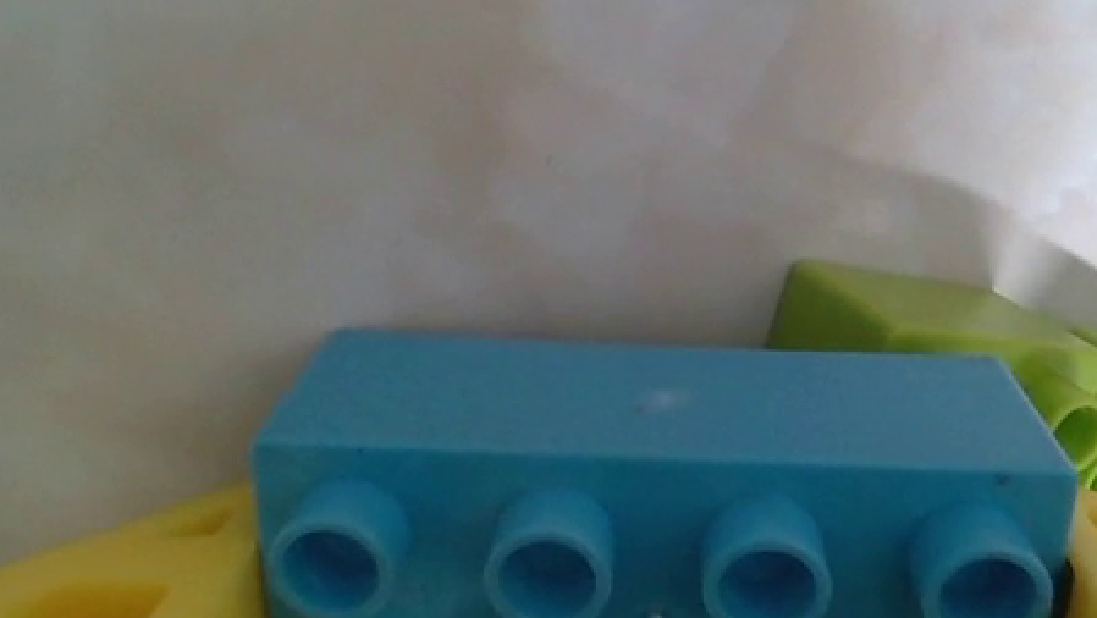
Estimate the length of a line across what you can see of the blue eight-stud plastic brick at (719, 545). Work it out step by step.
Real size ≈ 6.3 cm
Edge pixels: (262, 545), (1071, 545)
Size in the image = 1071 - 262 = 809 px
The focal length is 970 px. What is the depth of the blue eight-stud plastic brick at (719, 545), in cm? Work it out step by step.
Depth = focal length · real size / size in the image = 970 · 6.3 / 809 = 7.6 cm
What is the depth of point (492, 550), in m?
0.071
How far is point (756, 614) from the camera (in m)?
0.073
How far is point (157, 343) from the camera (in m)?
0.085
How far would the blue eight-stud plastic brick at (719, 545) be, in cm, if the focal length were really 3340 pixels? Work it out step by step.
Depth = focal length · real size / size in the image = 3340 · 6.3 / 809 = 26.0 cm
